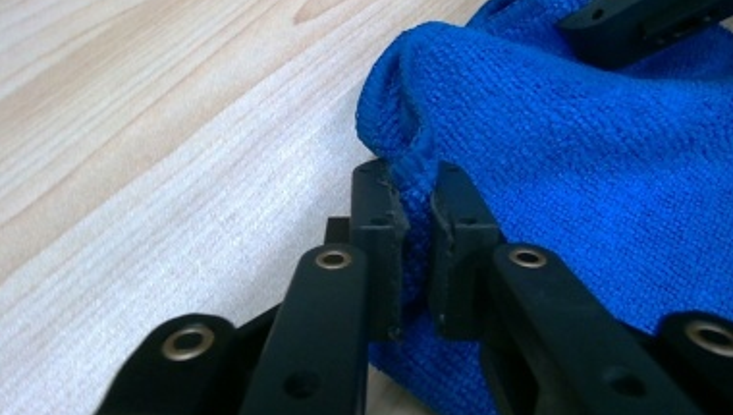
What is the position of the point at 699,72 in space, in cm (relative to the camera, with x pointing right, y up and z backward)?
(10.3, 4.2, -12.6)

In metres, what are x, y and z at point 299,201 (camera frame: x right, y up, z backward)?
(-0.018, 0.002, -0.112)

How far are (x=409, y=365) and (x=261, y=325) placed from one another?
0.033 meters

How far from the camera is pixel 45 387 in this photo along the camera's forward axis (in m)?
0.093

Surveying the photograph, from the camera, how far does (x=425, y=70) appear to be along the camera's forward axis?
97mm

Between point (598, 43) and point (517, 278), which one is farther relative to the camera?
point (598, 43)

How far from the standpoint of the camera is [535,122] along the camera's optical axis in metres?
0.097

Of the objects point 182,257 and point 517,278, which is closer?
point 517,278

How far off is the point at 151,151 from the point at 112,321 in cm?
4.5

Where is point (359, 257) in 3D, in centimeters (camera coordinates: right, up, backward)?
(-0.1, -0.8, -7.0)

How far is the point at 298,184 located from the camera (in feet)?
0.374

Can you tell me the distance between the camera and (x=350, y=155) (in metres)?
0.118

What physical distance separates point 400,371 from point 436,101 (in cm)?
6.1

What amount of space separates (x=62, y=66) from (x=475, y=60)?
0.119 metres

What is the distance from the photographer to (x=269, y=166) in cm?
11.5

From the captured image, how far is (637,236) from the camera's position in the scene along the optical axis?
0.102m

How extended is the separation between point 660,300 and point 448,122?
66 millimetres

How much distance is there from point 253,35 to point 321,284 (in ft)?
0.321

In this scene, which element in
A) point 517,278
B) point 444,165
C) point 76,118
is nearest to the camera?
point 517,278

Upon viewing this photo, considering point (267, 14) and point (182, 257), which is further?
point (267, 14)

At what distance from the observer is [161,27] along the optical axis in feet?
0.430

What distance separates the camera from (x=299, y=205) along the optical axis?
11.2 cm

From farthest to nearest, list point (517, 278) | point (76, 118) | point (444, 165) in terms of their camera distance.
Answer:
1. point (76, 118)
2. point (444, 165)
3. point (517, 278)
